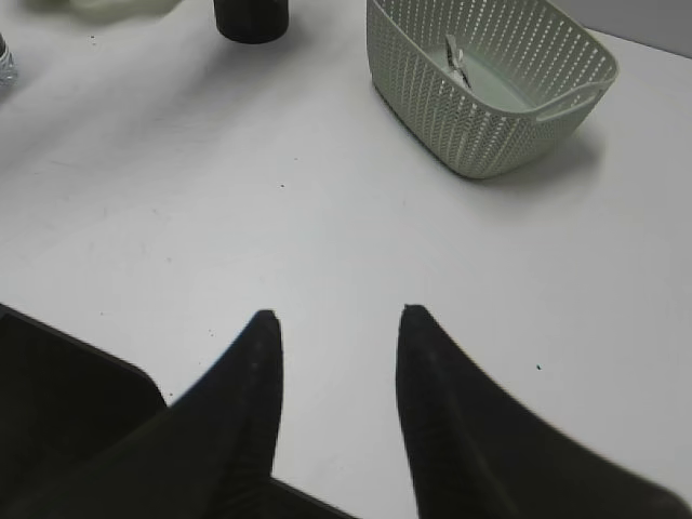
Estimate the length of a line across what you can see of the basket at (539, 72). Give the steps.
Actual size ≈ 19.3 cm
Edge pixels: (377, 89), (607, 89)
Size in pixels = 607 − 377 = 230 px
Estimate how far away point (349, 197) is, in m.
0.443
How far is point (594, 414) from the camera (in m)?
0.349
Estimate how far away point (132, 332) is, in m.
0.361
